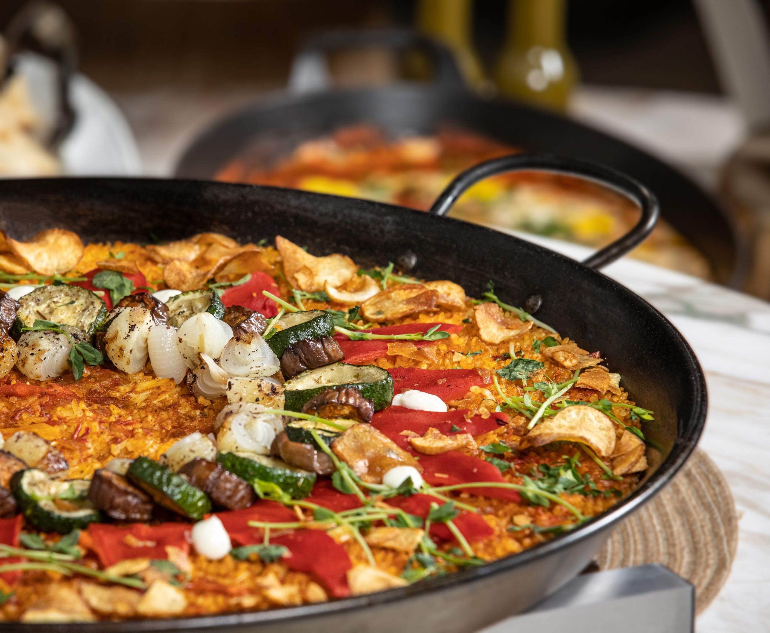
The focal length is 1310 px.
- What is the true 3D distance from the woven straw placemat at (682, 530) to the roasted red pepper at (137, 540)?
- About 11.8 inches.
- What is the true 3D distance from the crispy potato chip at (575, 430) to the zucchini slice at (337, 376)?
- About 4.9 inches.
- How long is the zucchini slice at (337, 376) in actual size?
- About 2.2 inches.
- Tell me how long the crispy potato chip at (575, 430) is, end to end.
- About 1.6 inches.
